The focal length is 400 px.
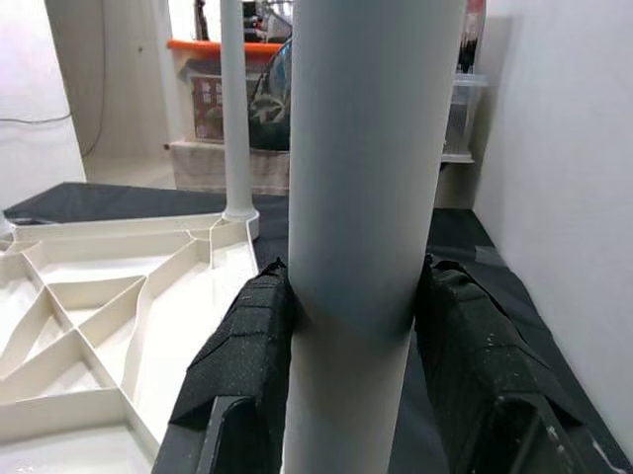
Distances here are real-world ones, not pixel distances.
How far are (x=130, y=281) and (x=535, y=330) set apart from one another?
41.9cm

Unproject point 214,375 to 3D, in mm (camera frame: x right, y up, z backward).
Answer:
(-16, -23, -64)

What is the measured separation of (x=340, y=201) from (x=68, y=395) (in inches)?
12.12

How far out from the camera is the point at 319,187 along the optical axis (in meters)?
0.079

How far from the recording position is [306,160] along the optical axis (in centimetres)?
8.0

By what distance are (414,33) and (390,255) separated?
1.61 inches

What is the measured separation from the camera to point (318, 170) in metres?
0.079

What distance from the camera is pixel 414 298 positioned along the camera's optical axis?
9.1 centimetres

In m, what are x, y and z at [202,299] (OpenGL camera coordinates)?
(-0.118, -0.072, -0.421)

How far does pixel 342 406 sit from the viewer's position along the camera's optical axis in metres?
0.094

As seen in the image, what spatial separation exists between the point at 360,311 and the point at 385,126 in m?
0.038

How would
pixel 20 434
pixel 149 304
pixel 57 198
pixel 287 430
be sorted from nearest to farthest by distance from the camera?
pixel 287 430 < pixel 20 434 < pixel 149 304 < pixel 57 198

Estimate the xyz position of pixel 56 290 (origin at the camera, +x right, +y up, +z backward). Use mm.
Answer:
(-262, -61, -408)

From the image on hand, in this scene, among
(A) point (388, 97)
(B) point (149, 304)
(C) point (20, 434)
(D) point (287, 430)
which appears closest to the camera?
(A) point (388, 97)

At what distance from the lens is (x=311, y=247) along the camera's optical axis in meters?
0.085

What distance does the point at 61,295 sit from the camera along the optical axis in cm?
40.6

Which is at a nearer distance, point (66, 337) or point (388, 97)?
point (388, 97)

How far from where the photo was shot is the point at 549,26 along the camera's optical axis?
515 mm

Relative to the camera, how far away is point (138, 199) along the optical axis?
2.314ft

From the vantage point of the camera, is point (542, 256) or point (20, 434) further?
point (542, 256)

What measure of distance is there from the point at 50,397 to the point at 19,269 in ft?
0.752

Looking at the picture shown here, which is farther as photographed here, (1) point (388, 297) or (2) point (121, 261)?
(2) point (121, 261)

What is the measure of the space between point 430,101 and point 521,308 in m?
0.417
